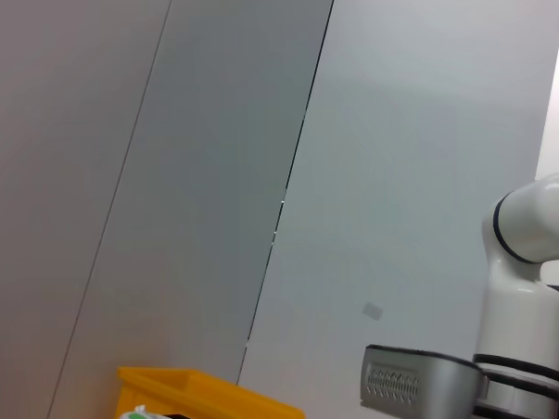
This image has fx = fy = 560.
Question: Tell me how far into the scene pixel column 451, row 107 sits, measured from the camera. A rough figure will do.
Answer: 96 cm

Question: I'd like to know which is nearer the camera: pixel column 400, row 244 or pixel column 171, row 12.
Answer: Pixel column 171, row 12

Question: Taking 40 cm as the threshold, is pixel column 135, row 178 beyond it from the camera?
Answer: Yes

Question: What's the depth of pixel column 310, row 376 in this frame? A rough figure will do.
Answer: 94 cm

